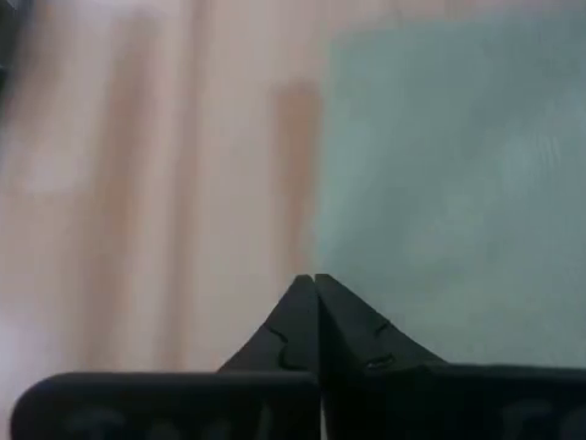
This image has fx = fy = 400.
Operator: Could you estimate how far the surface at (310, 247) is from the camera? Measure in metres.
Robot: around 0.141 metres
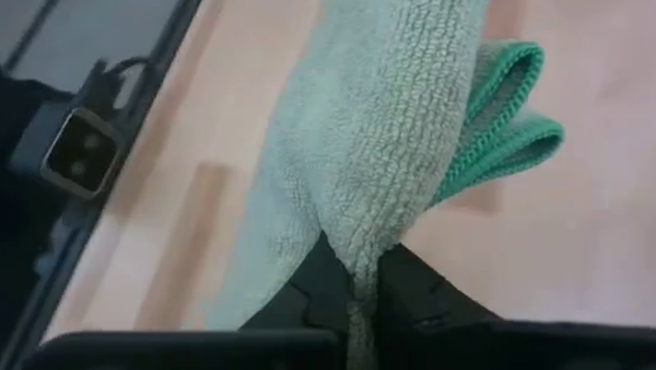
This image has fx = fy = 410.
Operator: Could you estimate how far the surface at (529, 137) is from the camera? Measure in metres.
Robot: around 0.120 metres
